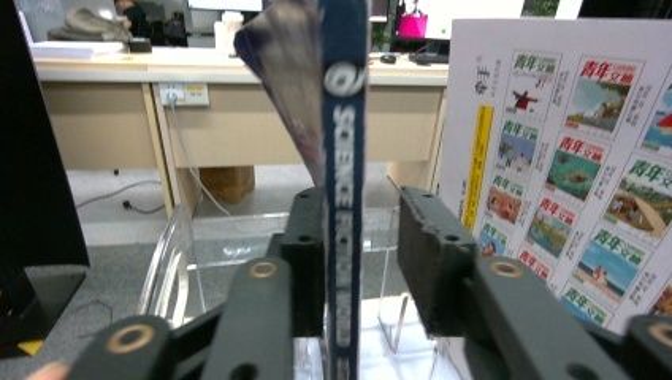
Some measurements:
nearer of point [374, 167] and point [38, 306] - point [38, 306]
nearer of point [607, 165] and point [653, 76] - point [653, 76]
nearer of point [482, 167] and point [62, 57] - point [482, 167]
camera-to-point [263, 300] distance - 6.1 centimeters
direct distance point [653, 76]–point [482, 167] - 9.9 centimeters
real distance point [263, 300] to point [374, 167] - 236.9 centimeters
